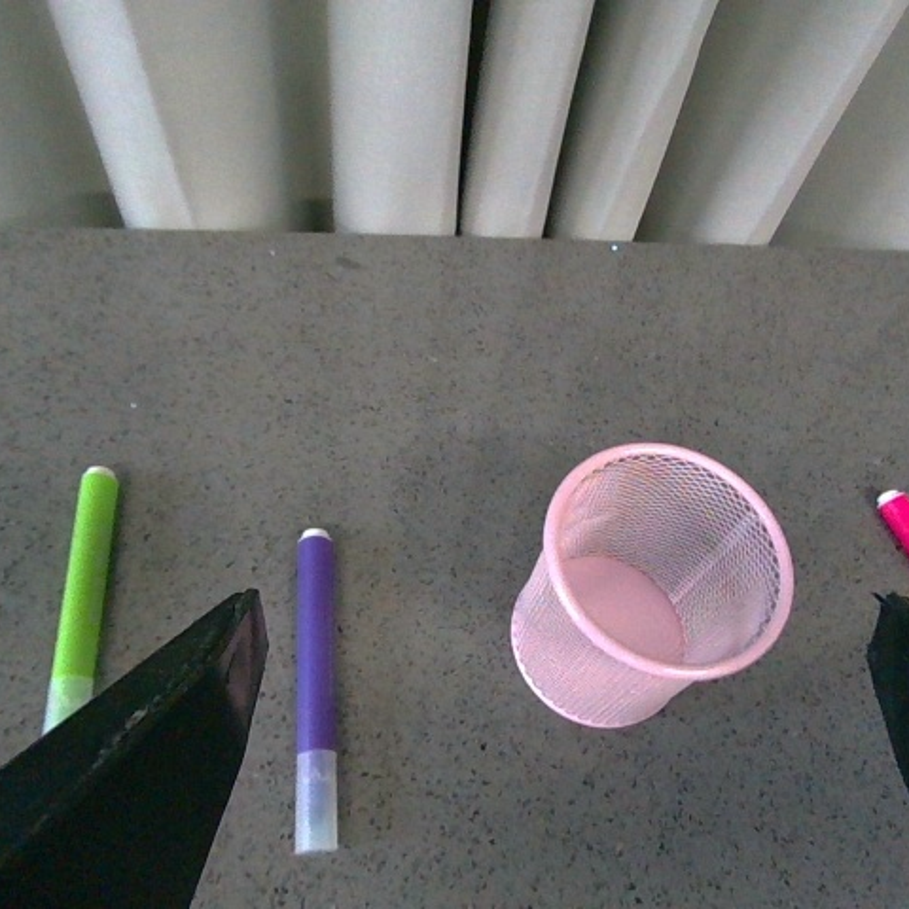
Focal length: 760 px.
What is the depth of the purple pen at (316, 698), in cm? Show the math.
True size: about 13.1 cm
Endpoints: (316, 529), (316, 851)
Apparent size = 851 - 529 = 322 px
Distance from the camera = focal length * true size / apparent size = 760 * 13.1 / 322 = 30.9 cm
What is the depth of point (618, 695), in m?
0.276
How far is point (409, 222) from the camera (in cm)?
47.4
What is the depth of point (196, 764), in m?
0.081
